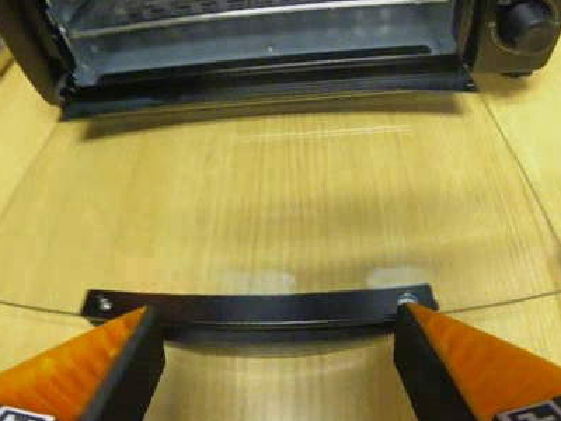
(1) camera to the spot at pixel (536, 240) distance pls
(A) 4 inches
(B) 8 inches
Solution: B
(2) Report the point-to-point distance between the spot at pixel (536, 240) and the door handle seen at (258, 305).
(A) 5 inches
(B) 3 inches
Solution: A
(3) Find the distance between the spot at pixel (46, 122) and the camera.
(A) 11 inches
(B) 21 inches
Solution: A
(4) In terms of depth, which comes first from the camera: the door handle seen at (258, 305) or the spot at pixel (473, 23)?
(A) the door handle seen at (258, 305)
(B) the spot at pixel (473, 23)
Solution: A
(5) Please report the distance between the lens and the spot at pixel (543, 383).
(A) 4 inches
(B) 15 inches
(C) 7 inches
(D) 2 inches
Solution: A
(6) How far away does the spot at pixel (49, 410) sit from the point where this was shot?
(A) 3 inches
(B) 2 inches
Solution: A
